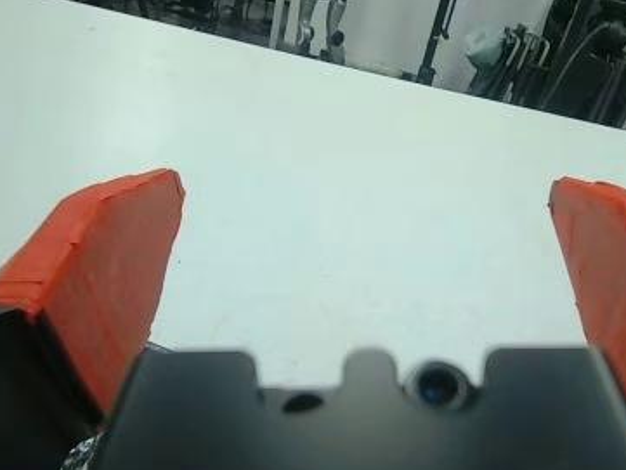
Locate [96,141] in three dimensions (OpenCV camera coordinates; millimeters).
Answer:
(-132, -58, 337)

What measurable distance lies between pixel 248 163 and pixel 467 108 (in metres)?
0.386

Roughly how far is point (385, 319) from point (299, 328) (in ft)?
0.138

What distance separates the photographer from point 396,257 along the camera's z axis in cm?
28.5

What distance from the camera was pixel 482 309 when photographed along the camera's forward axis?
25.6 centimetres

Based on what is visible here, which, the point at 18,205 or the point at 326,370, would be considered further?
the point at 18,205

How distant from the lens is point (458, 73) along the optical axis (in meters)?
3.014

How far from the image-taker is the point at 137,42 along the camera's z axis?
0.576 metres

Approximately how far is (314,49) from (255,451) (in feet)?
9.734

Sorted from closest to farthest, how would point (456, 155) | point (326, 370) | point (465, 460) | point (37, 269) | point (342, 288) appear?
1. point (465, 460)
2. point (37, 269)
3. point (326, 370)
4. point (342, 288)
5. point (456, 155)

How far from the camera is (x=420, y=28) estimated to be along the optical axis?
10.274 ft

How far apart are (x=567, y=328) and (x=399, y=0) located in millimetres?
3201

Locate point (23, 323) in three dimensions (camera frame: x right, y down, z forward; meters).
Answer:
(-0.039, 0.012, 0.076)

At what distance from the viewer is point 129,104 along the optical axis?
1.330ft

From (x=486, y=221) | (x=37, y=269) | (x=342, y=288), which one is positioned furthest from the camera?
(x=486, y=221)

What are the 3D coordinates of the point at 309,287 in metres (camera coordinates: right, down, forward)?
(-0.001, 0.024, 0.246)

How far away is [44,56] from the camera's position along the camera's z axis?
1.510 ft

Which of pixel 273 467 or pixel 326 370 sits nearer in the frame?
pixel 273 467

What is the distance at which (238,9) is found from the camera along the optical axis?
336.9 cm

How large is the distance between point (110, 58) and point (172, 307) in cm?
36.4

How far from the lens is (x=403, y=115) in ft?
1.800

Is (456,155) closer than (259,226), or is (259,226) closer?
(259,226)

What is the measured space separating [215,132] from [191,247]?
0.519ft
